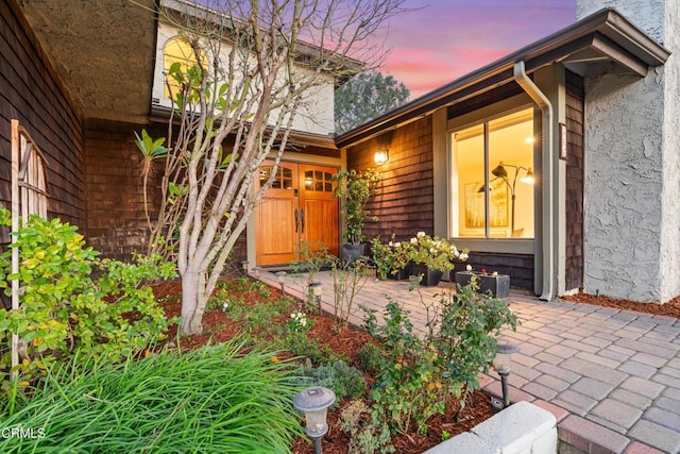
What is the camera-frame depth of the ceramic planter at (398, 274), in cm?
495.7
